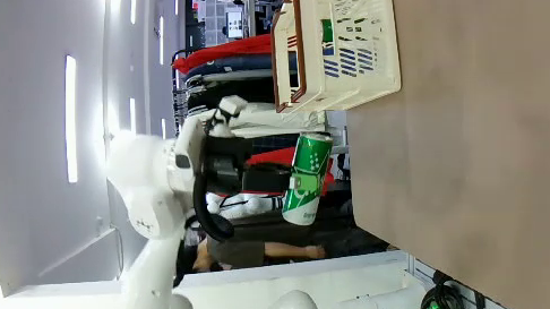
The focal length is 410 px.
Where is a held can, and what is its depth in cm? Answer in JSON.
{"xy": [308, 178], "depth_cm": 58.2}
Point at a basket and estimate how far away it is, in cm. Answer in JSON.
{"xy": [343, 43], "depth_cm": 75.2}
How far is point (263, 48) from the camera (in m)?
2.135
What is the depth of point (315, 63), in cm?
73.1
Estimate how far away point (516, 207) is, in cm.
49.1
